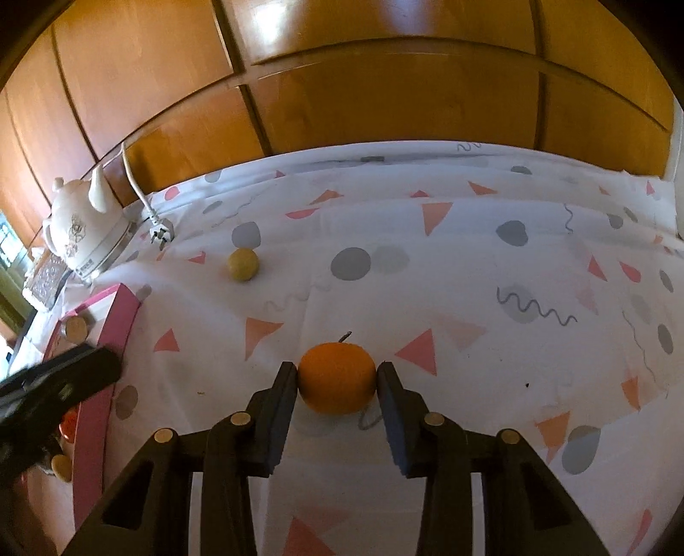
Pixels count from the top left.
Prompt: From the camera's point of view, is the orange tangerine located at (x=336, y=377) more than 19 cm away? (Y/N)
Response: N.

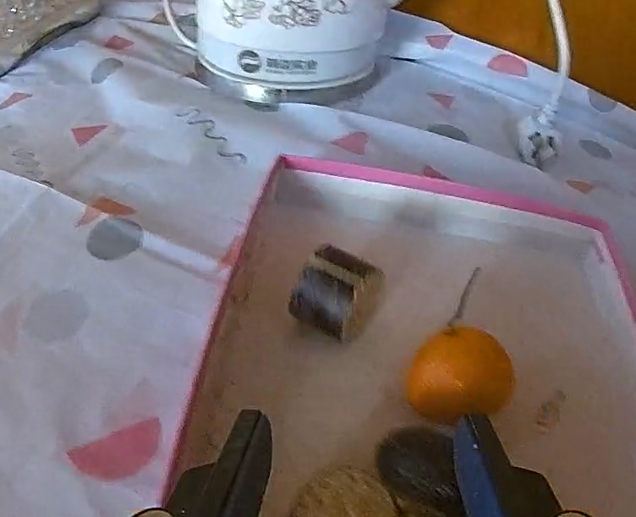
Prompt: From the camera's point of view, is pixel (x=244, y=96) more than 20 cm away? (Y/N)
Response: Y.

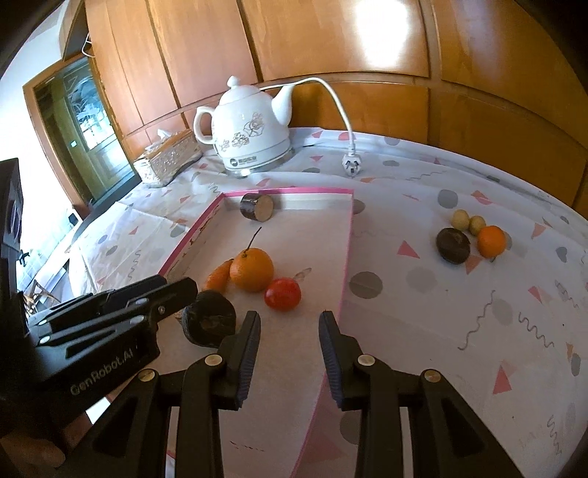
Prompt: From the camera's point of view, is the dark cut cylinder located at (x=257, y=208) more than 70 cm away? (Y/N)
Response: N.

